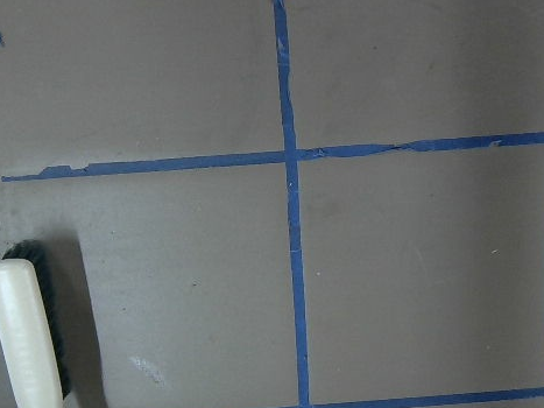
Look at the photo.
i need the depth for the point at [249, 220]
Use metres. 0.477m
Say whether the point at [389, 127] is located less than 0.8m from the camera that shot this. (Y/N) Y
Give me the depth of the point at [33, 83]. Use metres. 0.460m
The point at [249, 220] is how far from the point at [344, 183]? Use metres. 0.089m
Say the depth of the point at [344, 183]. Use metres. 0.474m
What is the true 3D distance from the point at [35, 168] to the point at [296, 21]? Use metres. 0.254m
